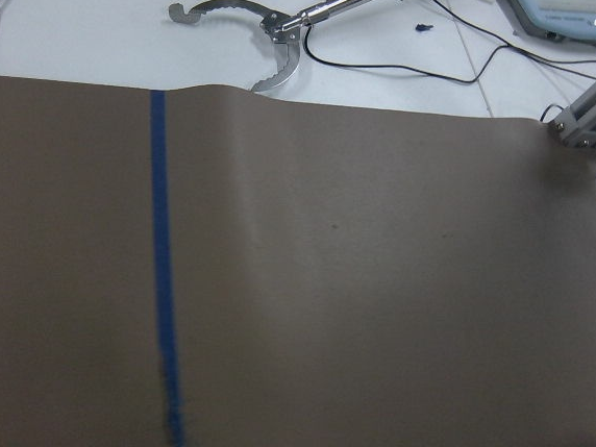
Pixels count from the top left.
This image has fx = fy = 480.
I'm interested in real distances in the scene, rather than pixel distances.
Operator: how far pixel (230, 131) from pixel (61, 23)
Roughly is fine. Tell me briefly.
Robot: Around 28 centimeters.
Operator: Tell me: pixel (61, 23) or pixel (337, 298), which is nearer the camera? Tell me briefly.
Robot: Pixel (337, 298) sits closer.
Operator: When you look at this picture and think about how far things are from the camera, which would you say is nearer, pixel (7, 14) or pixel (230, 131)? Tell me briefly.
Robot: Pretty sure it's pixel (230, 131).
Operator: What is the direct line distance between pixel (455, 271) and pixel (11, 178)? Roughly is fine. Tell me briefly.
Robot: Approximately 31 centimeters.
Operator: Estimate how far from the lens pixel (11, 178) is. Roughly is fine. Tell me briefly.
Robot: 31 centimeters.
Operator: What's the camera's distance to pixel (160, 341)? Roughly is fine. Tell me briefly.
Robot: Looks like 29 centimeters.
